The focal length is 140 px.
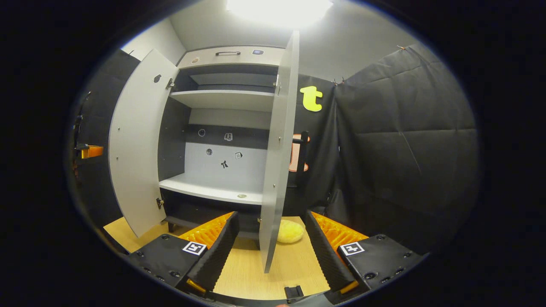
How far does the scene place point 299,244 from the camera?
1.549 feet

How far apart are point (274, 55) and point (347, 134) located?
0.59m

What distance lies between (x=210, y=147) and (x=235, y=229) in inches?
18.57

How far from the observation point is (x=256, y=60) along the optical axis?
0.31 meters

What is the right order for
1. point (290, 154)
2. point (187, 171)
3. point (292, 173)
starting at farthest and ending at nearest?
point (292, 173)
point (187, 171)
point (290, 154)

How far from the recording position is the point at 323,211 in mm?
767

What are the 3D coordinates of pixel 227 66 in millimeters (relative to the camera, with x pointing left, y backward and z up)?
(152, -336, 334)

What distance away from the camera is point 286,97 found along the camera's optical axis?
0.18 m

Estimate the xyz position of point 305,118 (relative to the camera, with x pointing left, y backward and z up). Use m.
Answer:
(-0.190, -0.781, 0.264)

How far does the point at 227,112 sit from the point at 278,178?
45.2 centimetres

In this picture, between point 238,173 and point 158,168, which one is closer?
point 158,168

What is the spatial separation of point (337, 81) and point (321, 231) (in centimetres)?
114.6

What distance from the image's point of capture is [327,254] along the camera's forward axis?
0.07 meters

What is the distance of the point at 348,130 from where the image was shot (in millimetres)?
664

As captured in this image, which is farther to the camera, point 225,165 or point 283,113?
point 225,165

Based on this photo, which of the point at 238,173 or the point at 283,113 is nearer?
the point at 283,113

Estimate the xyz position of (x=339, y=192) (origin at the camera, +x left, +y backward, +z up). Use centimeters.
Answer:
(-39.1, -71.8, -24.1)

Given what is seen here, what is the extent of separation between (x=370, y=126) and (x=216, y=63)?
2.186ft

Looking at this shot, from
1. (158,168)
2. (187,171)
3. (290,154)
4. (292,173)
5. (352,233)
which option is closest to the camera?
(352,233)

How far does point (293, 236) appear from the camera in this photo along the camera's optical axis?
18.63 inches

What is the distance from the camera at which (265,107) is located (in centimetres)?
45.7

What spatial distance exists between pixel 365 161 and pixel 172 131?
0.81 meters

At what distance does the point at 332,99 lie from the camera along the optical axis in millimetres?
799
